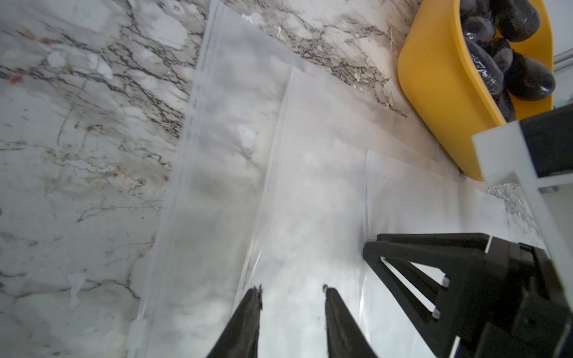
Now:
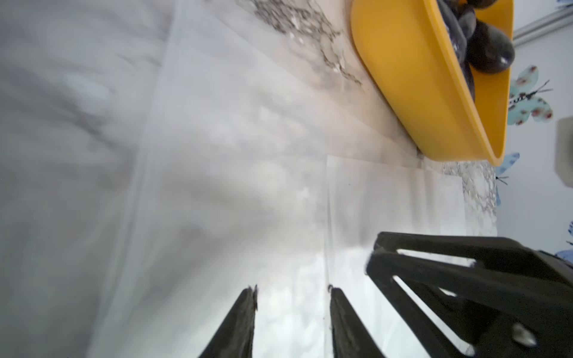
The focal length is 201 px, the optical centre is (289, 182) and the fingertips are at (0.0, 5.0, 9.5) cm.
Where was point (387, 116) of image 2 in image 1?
[430, 141]
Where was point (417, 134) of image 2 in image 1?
[456, 155]
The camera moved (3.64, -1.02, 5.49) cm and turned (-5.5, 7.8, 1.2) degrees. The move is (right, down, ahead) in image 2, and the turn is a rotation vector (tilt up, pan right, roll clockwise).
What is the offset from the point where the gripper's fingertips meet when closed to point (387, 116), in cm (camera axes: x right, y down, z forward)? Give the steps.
Same point in image 1: (430, 141)
Lens distortion: small
With the camera's turn undone = (430, 141) rotated by (5.5, -7.8, -1.2) degrees = (394, 122)
Disparity in x = 394 - 387 = 7 px, too small to triangulate
Depth: about 23.0 cm
Right of the camera: about 11.3 cm
Down from the camera: about -7.1 cm
Offset = (right, down, depth) - fingertips = (11.3, -7.1, 23.0) - (0.0, 5.0, 9.5) = (11.3, -12.1, 13.5) cm
Between the fingers? no
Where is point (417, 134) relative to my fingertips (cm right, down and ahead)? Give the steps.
Same point in image 1: (456, 155)
Lens distortion: small
With the camera's turn undone = (456, 155) rotated by (5.5, -7.8, -1.2) degrees = (416, 136)
Disparity in y = 136 - 134 = 2 px, too small to triangulate
Depth: about 23.7 cm
Right of the camera: about 15.2 cm
Down from the camera: about -5.3 cm
Offset = (right, down, depth) - fingertips = (15.2, -5.3, 23.7) - (0.0, 5.0, 9.5) = (15.2, -10.3, 14.2) cm
Between the fingers? no
